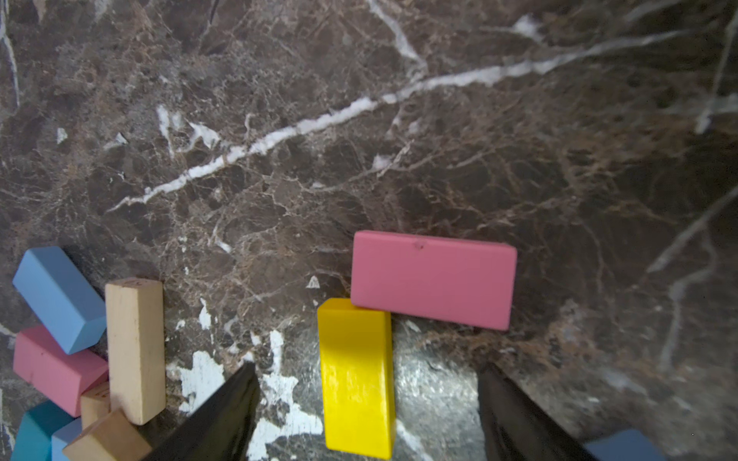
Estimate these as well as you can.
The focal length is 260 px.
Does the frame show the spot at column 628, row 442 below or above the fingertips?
below
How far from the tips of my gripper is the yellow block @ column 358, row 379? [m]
0.017m
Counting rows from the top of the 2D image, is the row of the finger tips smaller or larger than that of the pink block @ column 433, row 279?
larger
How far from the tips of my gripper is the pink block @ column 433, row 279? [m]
0.042m
